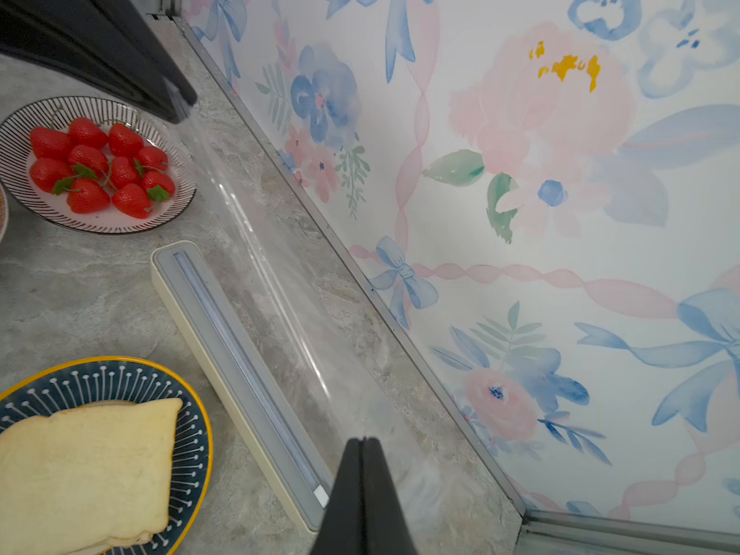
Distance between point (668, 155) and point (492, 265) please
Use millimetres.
216

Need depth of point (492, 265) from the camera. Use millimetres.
462

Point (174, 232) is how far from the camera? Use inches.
17.7

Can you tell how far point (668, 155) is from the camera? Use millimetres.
306

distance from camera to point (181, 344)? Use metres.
0.402

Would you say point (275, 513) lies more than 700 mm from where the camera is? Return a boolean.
false

